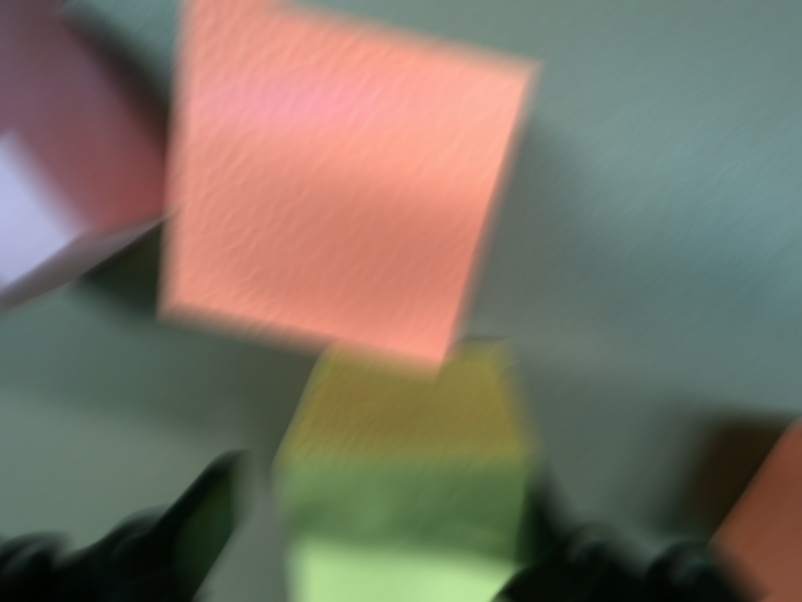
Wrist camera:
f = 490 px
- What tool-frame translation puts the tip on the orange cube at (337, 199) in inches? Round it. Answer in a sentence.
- In the tool frame, the orange cube at (337, 199) is offset from the fingertips by 0 in to the left, 3 in up and 3 in back.
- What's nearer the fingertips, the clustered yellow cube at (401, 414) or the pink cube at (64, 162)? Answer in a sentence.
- Between the pink cube at (64, 162) and the clustered yellow cube at (401, 414), the end-of-arm tool is nearest to the clustered yellow cube.
